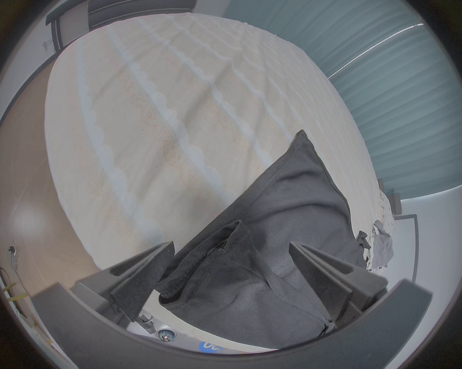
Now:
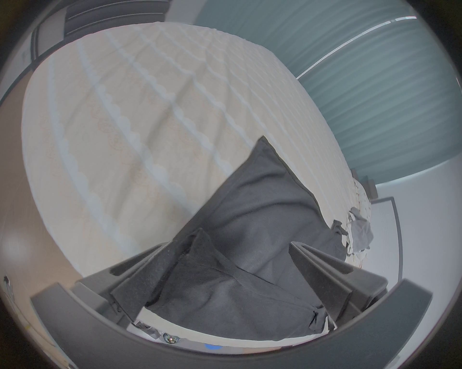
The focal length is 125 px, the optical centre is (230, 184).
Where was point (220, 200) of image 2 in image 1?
[259, 192]
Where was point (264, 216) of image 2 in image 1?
[300, 215]
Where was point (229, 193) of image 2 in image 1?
[268, 185]
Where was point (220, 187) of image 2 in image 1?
[259, 178]
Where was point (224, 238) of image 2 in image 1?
[259, 236]
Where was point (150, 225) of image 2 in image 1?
[178, 211]
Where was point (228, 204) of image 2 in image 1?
[266, 198]
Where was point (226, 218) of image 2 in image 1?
[263, 212]
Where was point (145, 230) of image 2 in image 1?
[173, 216]
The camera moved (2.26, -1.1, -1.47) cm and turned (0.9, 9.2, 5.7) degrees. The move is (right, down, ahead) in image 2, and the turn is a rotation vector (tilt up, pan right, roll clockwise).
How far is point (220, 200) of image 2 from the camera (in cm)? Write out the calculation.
Same point in image 1: (259, 192)
Lens distortion: small
With the camera's turn undone = (259, 192) rotated by (-0.9, -9.2, -5.7) degrees = (239, 192)
Parallax in x = 239 - 220 = 19 px
Pixels from centre = 239 - 230 = 9 px
Depth = (focal length · move right - pixels from centre · move ahead) / parallax = (125 · 2.26 - 9 · (-1.47)) / 19 = (282.5 - (-13.23)) / 19 = 295.73 / 19 = 15.6 cm
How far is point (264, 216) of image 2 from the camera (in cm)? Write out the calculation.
Same point in image 1: (300, 215)
Lens distortion: too large to triangulate
Depth by eye ≈ 18.6 cm
